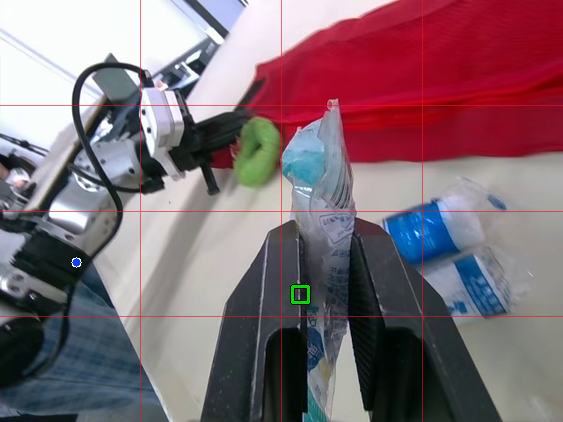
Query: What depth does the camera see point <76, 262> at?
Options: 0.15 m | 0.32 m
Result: 0.32 m
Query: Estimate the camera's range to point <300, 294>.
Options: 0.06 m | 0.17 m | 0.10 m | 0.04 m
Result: 0.06 m
